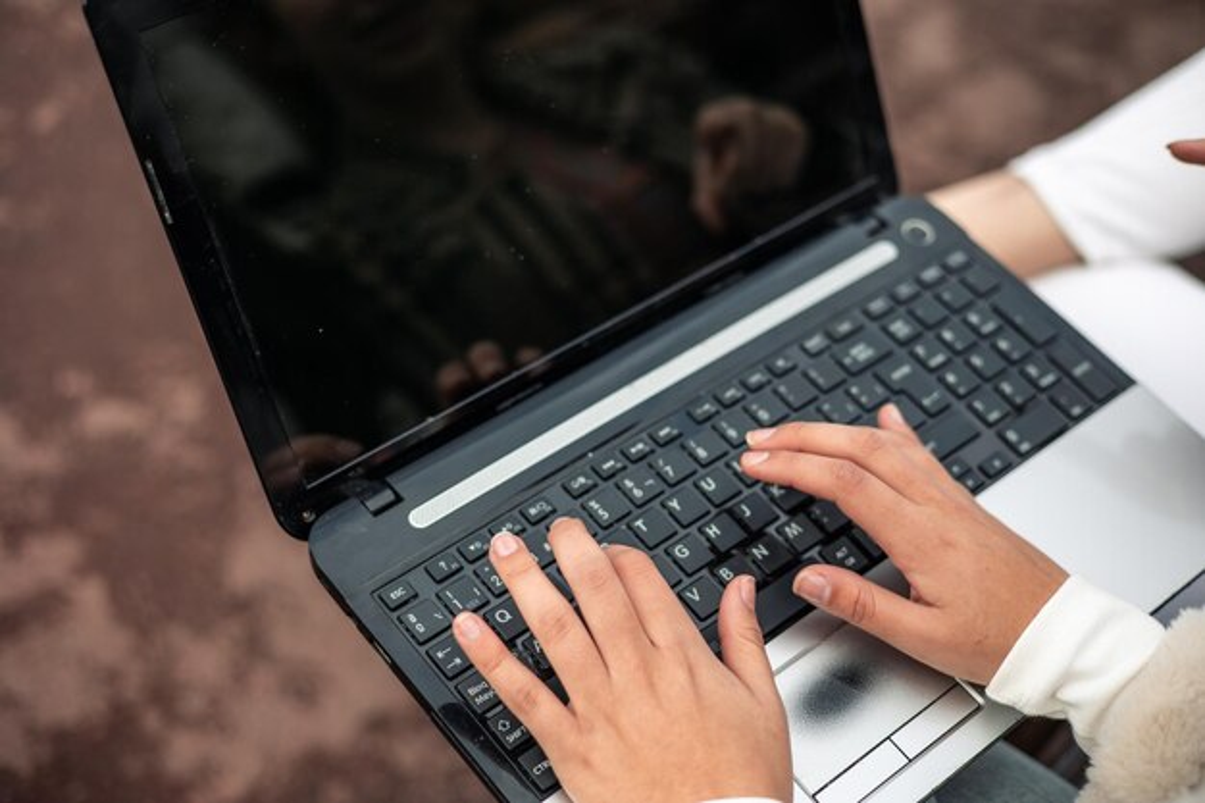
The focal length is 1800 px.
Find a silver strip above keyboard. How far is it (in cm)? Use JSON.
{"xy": [653, 384], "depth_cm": 86.3}
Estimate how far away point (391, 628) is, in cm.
77.6
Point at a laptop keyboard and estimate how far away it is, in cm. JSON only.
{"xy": [745, 522], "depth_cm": 82.1}
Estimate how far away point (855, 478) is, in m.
0.799
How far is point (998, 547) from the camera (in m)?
0.792
